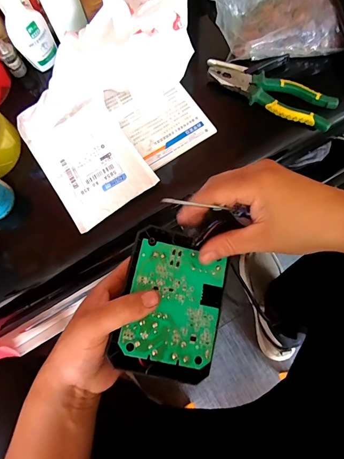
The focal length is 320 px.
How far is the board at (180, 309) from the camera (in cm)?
29.2
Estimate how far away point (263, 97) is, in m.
0.468
